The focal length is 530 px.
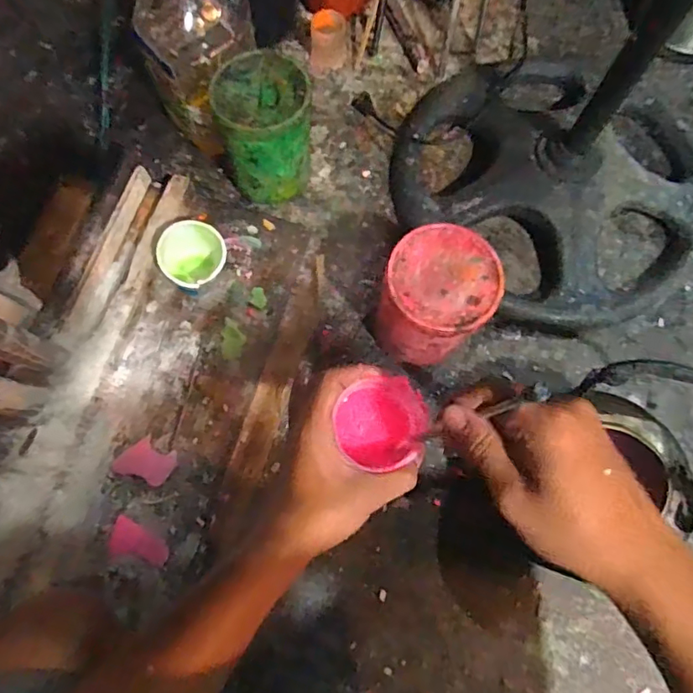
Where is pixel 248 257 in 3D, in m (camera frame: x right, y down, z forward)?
(-0.150, -0.137, 0.788)

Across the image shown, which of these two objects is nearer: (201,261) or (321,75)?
(201,261)

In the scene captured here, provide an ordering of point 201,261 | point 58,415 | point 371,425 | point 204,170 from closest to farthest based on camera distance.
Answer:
point 371,425 < point 58,415 < point 201,261 < point 204,170

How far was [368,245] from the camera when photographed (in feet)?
2.74

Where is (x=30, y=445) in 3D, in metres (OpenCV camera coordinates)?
(-0.381, 0.118, 0.617)

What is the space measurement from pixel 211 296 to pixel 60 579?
0.41 metres

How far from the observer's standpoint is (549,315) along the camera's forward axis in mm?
788

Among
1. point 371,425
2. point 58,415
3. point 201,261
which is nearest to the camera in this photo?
point 371,425

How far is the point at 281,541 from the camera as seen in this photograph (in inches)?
15.25

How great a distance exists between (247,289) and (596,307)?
513 mm

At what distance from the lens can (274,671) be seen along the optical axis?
0.66m

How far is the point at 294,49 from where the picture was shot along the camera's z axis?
924 mm

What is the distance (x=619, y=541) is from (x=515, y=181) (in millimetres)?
615

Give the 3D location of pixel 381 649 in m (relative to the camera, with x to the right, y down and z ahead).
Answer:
(0.041, 0.374, 0.674)

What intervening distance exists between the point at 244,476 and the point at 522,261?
520 mm

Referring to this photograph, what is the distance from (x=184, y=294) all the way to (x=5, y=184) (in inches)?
16.85

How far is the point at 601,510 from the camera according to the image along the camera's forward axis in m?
0.30

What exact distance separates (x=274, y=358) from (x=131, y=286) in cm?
22.7

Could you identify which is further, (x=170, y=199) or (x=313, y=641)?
(x=170, y=199)

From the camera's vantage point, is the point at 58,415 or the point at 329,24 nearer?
the point at 58,415

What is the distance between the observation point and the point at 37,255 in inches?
30.68

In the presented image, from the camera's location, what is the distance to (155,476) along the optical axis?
2.263 ft

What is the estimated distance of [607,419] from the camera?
62.6cm
